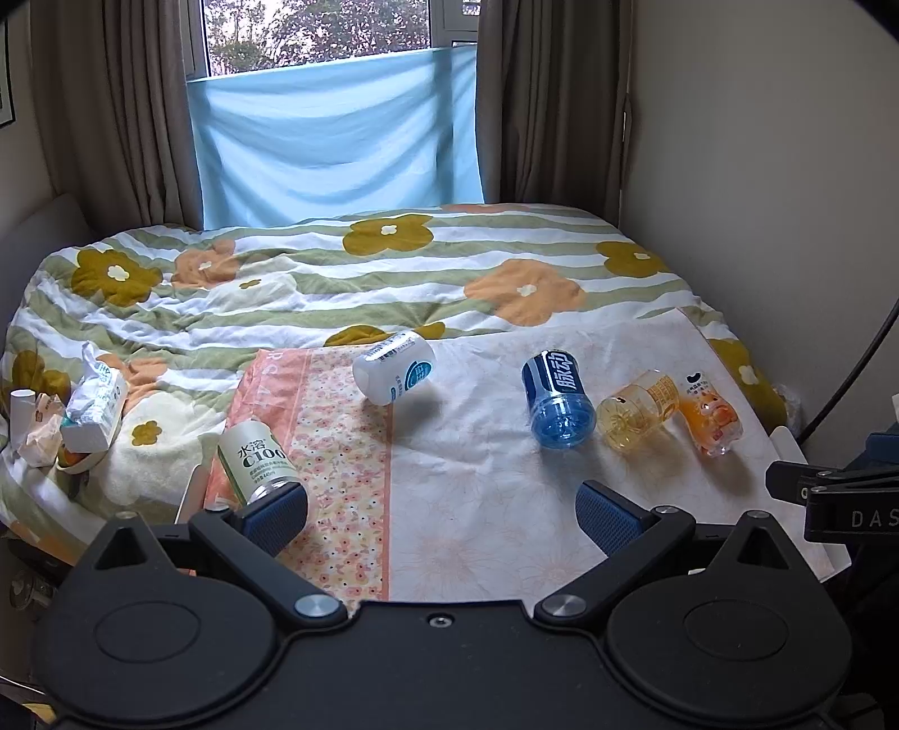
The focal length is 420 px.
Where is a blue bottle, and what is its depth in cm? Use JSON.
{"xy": [563, 416], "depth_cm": 38.0}
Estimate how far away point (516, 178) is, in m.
1.427
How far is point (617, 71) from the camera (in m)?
1.054
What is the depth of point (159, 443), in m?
0.620
